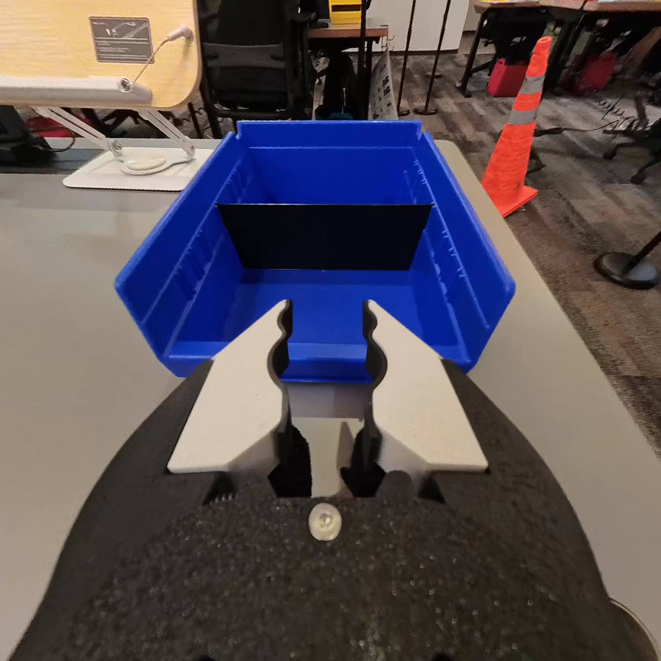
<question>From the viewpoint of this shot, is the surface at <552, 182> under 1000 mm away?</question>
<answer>no</answer>
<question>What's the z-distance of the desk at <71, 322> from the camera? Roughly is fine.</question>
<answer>about 27 cm</answer>
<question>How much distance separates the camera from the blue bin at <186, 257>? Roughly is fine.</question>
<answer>about 21 cm</answer>
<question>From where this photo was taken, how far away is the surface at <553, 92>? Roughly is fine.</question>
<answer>about 331 cm</answer>
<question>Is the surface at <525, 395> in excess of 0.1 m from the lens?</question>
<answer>yes</answer>
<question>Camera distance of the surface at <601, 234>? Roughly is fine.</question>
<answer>about 149 cm</answer>
